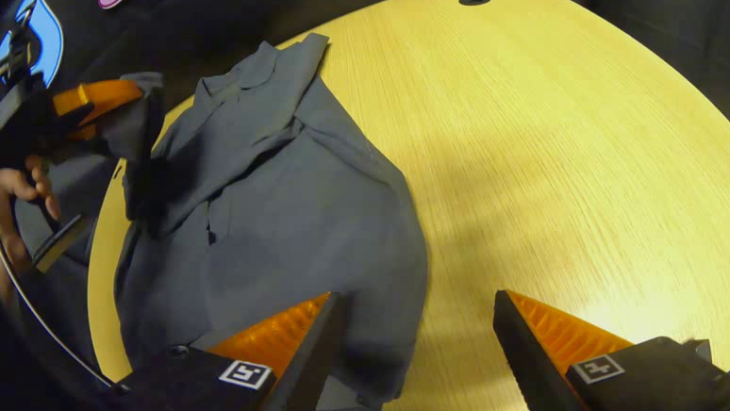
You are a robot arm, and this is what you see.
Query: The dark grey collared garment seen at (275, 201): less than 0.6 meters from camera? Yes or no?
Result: yes
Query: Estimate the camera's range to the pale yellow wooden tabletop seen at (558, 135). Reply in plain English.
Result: The camera is separated from the pale yellow wooden tabletop seen at (558, 135) by 0.202 meters.
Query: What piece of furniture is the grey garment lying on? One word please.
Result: Table
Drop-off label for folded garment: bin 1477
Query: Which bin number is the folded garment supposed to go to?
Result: The folded garment should go to bin 1477.
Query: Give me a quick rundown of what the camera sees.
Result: A dark grey collared garment is spread out on a pale wooden table with a curved edge. Two gripper jaws with orange ribbed pads and printed markers come in from the bottom, and at the left a hand holds another black and orange gripper that seems to have hold of part of the fabric. The area beyond the table is dark.
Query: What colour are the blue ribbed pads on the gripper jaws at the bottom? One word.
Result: Orange
